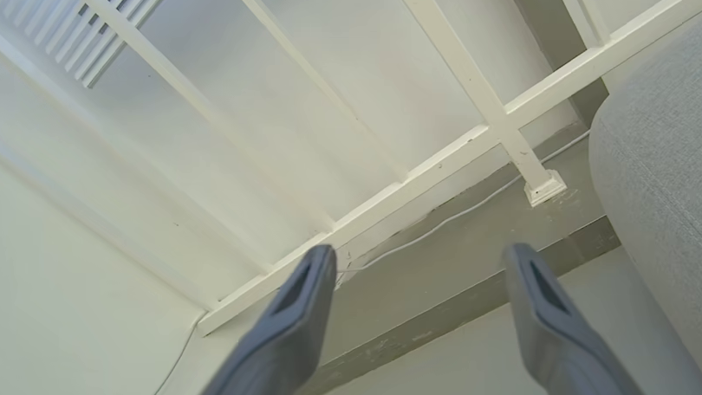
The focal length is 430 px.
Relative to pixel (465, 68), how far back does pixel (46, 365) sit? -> Around 24.0 cm
